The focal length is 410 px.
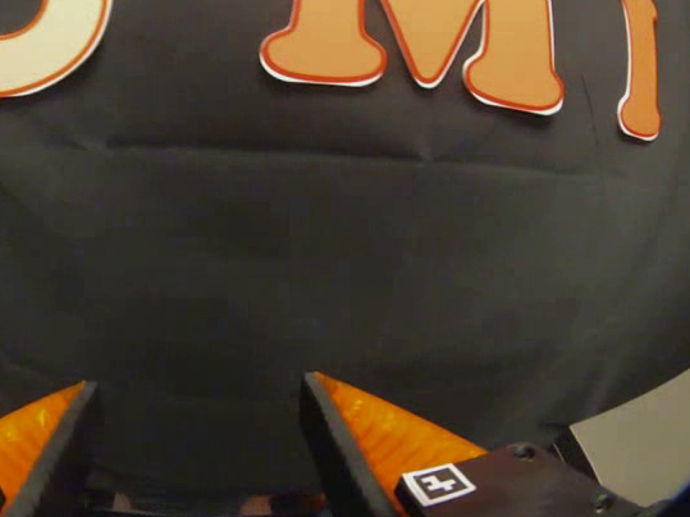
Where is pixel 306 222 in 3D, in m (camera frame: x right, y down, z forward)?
(-0.037, -0.041, 0.402)

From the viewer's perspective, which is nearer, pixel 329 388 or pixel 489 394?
pixel 329 388

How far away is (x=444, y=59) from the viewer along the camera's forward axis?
1.192 ft

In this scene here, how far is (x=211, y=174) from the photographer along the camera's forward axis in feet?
1.184

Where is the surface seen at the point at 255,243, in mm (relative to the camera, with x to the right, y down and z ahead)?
(-88, -17, 399)

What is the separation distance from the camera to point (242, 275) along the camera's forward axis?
41.0 centimetres

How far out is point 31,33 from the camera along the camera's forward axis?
0.840ft

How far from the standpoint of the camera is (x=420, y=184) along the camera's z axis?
415mm

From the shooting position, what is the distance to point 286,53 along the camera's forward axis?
12.93 inches

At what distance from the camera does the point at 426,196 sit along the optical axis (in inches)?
16.61

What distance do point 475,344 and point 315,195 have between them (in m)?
0.328

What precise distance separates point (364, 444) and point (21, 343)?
19.24 inches

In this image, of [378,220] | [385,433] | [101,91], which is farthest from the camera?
[378,220]

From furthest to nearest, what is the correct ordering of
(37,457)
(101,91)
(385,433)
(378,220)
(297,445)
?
1. (297,445)
2. (378,220)
3. (101,91)
4. (385,433)
5. (37,457)

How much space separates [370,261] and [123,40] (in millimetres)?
354

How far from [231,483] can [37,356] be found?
39.6 cm

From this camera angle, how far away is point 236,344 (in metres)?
0.444

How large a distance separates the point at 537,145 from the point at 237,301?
1.304ft

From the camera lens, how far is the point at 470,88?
15.10 inches

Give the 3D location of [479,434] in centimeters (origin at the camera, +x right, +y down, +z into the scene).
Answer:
(27.6, 36.1, 65.5)

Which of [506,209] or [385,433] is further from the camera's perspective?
[506,209]

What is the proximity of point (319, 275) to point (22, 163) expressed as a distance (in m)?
0.339

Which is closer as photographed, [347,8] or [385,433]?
[385,433]
